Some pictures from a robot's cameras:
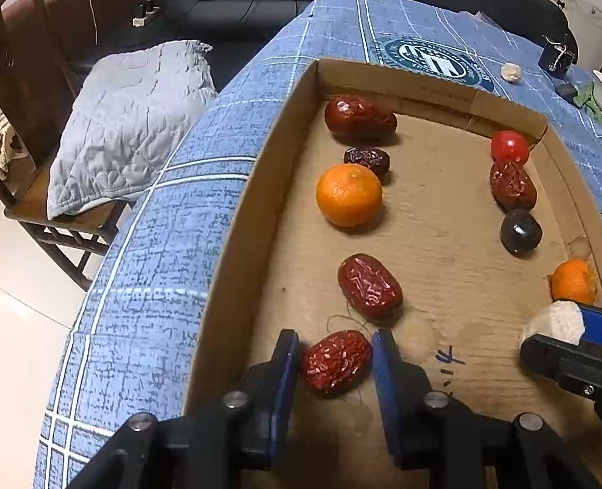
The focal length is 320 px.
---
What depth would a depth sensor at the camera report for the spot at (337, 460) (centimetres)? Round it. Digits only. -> 10
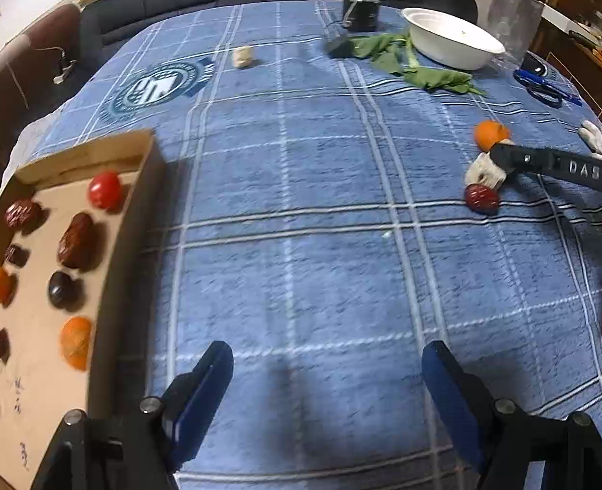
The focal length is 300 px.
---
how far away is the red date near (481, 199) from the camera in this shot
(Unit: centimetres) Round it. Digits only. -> 18
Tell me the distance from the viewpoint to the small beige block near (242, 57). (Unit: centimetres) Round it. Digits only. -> 28
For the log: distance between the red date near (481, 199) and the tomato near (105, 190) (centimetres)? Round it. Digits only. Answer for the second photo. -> 27
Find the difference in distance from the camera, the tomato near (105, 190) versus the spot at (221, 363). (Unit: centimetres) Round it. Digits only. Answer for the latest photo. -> 8
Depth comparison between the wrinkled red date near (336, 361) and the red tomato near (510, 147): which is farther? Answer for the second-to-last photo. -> red tomato
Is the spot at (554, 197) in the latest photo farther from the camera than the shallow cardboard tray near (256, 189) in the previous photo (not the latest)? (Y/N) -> Y.
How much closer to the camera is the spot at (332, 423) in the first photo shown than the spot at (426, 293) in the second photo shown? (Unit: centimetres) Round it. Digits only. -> 5
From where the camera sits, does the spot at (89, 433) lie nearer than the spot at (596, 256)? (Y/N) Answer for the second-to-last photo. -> Y.
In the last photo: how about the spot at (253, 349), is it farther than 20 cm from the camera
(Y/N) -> N.
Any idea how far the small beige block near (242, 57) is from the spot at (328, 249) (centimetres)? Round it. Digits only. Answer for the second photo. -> 25
